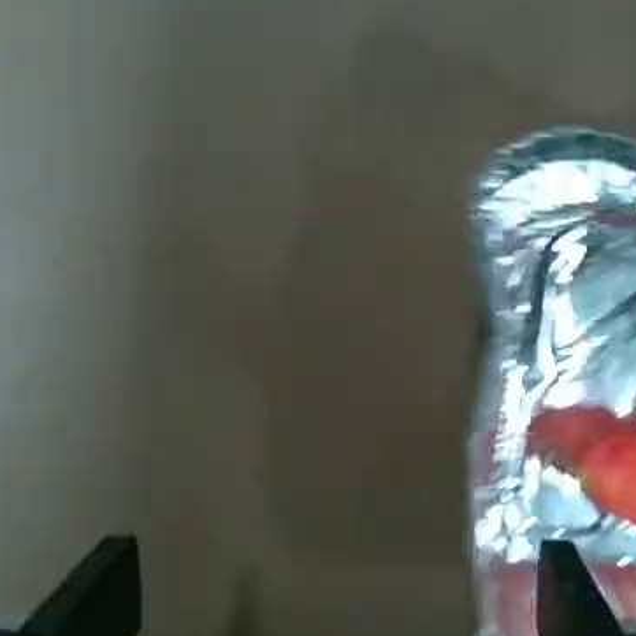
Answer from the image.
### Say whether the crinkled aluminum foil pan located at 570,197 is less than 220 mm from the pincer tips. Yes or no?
Yes.

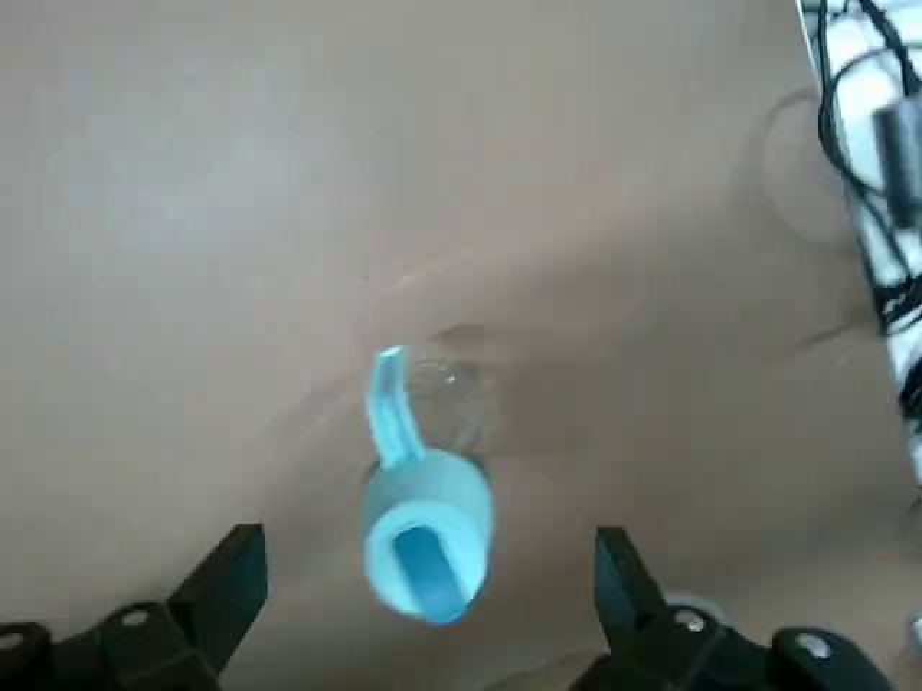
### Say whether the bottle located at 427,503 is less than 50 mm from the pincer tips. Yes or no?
No.

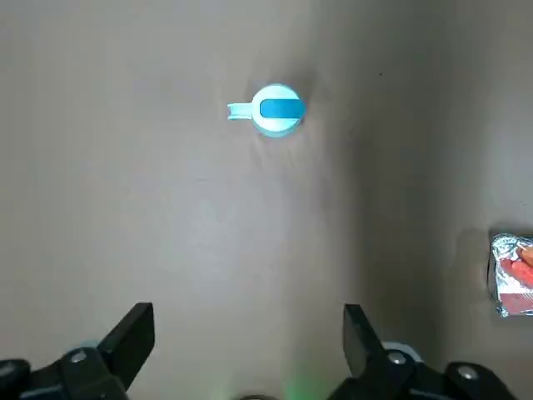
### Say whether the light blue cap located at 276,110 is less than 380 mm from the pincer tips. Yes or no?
Yes.

